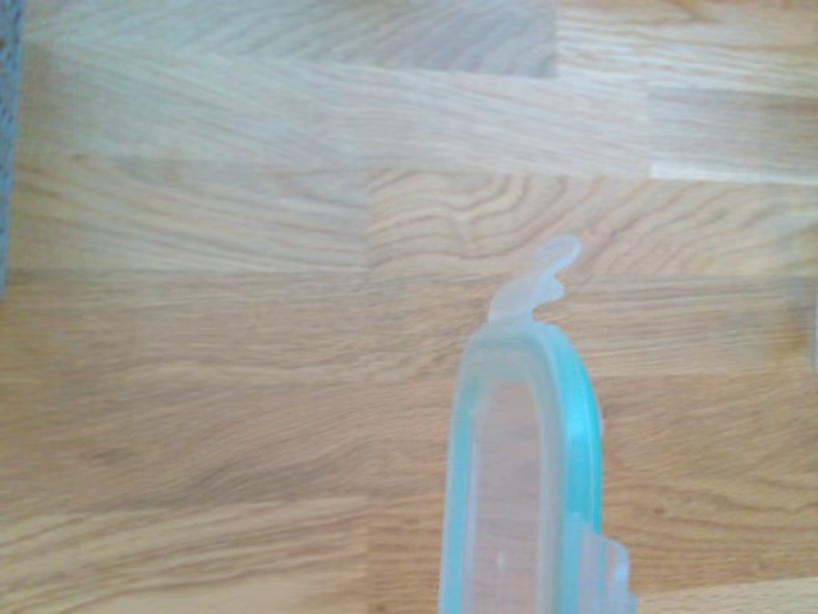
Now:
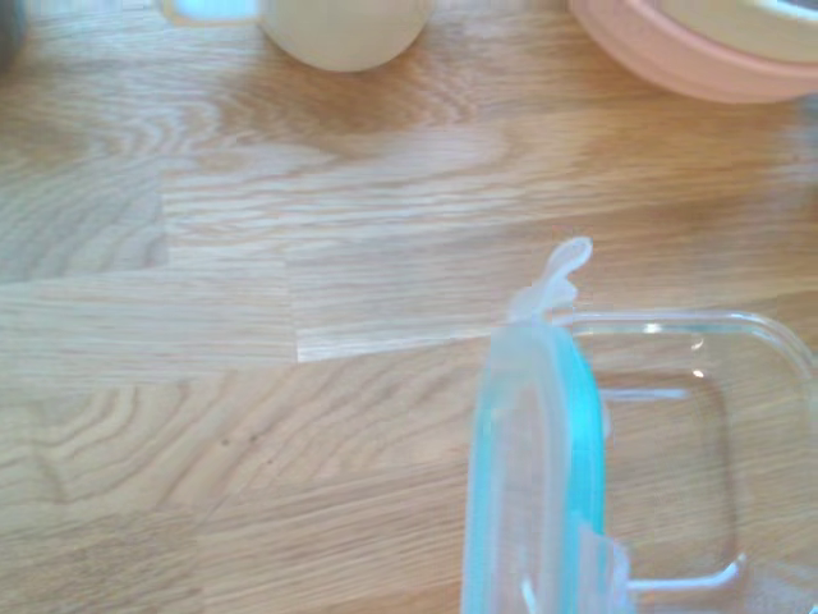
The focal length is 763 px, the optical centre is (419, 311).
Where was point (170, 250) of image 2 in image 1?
[559, 67]
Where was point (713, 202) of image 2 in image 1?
out of view
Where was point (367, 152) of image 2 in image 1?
[713, 17]
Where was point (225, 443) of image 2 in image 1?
[592, 232]
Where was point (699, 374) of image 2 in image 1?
out of view
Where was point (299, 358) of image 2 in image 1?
[653, 175]
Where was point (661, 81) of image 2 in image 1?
out of view
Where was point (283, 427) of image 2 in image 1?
[637, 228]
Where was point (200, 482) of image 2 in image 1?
[572, 260]
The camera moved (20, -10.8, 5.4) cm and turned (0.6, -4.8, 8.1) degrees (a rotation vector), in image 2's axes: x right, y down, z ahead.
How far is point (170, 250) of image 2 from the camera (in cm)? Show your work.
Same point in image 1: (559, 67)
Lens distortion: small
With the camera's turn undone = (559, 67) rotated by (-0.6, 4.8, -8.1) degrees = (589, 50)
Parallax in x = 589 - 170 = 419 px
Pixels from centre = 589 - 419 = 170 px
Depth = (focal length · move right - pixels from centre · move ahead) / parallax = (763 · 20 - 170 · 5.4) / 419 = (15260 - 918) / 419 = 14342 / 419 = 34.2 cm
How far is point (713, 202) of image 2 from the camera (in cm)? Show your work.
Same point in image 1: out of view, so can't triangulate
Estimated depth ≈ 37.8 cm
